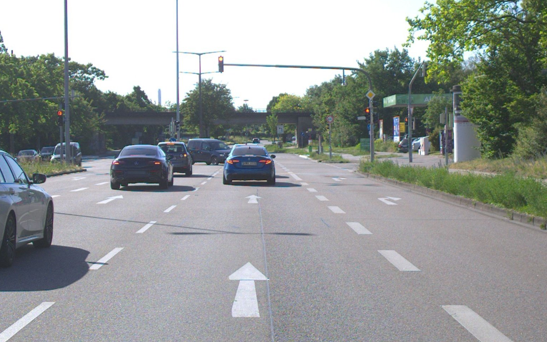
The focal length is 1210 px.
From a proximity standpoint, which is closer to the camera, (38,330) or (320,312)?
(38,330)

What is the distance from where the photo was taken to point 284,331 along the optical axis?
9.76 m

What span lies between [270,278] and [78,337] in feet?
14.7

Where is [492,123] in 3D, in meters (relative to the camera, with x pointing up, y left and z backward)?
(2.14, -9.86, -54.69)

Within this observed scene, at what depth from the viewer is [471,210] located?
91.2 ft

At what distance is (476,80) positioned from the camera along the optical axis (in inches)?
2236

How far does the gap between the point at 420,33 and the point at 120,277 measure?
39249 millimetres

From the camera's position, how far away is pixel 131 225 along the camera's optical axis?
71.7ft

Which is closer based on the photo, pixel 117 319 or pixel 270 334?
pixel 270 334

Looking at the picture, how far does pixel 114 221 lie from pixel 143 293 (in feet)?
36.1

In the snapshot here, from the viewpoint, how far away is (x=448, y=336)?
9.71 meters

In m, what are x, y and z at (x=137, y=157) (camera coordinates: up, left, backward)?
(0.43, 4.34, -38.67)

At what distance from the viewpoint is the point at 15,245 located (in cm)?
1439

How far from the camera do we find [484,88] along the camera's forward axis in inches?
2161

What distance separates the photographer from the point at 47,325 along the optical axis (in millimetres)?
9991

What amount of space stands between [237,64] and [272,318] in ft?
176

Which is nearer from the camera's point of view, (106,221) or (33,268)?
(33,268)

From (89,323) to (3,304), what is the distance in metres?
1.56

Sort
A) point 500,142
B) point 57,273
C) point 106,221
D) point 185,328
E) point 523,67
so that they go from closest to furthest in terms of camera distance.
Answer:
point 185,328 < point 57,273 < point 106,221 < point 523,67 < point 500,142

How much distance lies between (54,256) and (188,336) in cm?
680

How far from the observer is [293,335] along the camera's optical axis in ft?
31.2

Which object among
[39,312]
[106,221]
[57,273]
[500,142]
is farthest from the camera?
[500,142]

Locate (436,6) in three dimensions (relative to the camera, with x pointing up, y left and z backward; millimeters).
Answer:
(7028, -7034, -52244)
